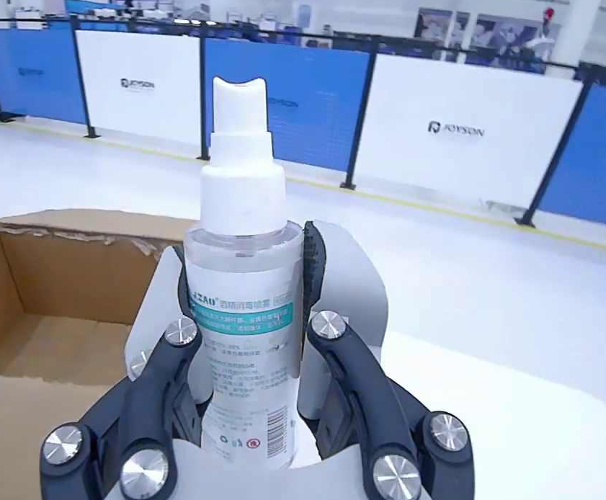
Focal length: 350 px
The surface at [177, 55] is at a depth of 2.91 meters.
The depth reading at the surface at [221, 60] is 2.85 meters.
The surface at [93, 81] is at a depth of 3.22 meters.
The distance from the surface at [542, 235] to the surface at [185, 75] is 3.31 meters.
